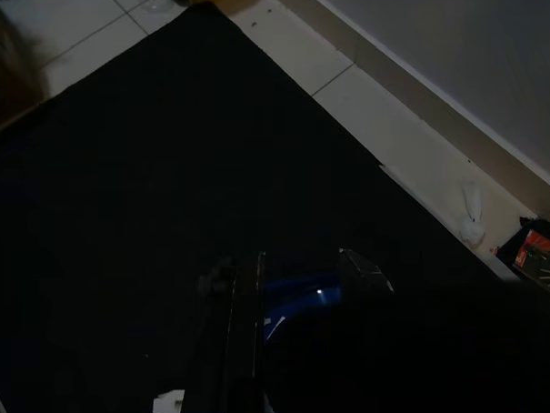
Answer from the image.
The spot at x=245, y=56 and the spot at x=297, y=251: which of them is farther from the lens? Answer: The spot at x=245, y=56
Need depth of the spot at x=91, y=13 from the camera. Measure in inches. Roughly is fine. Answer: 39 inches
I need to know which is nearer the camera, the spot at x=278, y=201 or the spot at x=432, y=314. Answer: The spot at x=432, y=314
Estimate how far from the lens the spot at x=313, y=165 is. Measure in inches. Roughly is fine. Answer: 32 inches
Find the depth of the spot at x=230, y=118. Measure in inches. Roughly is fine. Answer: 34 inches
